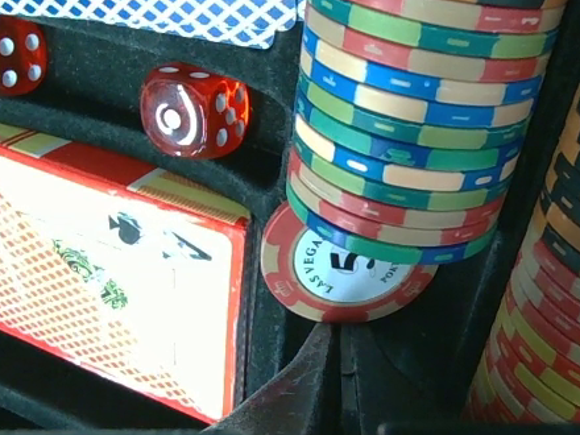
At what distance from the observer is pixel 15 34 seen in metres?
0.146

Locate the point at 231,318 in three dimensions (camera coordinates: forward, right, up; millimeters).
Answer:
(137, -13, -24)

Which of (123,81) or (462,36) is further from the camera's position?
(123,81)

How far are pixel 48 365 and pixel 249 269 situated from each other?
0.278 feet

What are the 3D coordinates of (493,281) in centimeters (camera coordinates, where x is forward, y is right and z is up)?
(10.6, 3.9, -1.2)

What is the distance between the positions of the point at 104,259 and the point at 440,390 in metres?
0.088

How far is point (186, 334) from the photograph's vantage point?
14.7 cm

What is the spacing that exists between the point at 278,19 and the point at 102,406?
0.399 feet

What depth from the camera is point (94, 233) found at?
14.6cm

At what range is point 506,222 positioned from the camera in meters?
0.101

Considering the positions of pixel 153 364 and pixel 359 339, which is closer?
pixel 359 339

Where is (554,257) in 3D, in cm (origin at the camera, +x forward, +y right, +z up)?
(8.4, 4.1, -0.6)

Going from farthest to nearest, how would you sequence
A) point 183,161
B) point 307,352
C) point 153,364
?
point 153,364 > point 183,161 > point 307,352

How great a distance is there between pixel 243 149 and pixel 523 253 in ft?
0.221

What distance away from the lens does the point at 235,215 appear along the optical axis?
0.128 m

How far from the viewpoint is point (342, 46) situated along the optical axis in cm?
8.2

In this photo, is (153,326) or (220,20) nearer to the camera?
(220,20)

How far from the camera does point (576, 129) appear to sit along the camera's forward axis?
0.264ft

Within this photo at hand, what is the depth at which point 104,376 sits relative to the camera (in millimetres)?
169

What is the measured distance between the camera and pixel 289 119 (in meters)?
0.114

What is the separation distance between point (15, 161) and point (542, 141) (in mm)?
121

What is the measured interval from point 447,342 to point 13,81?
0.397 feet

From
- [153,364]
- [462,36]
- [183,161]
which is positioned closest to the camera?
[462,36]
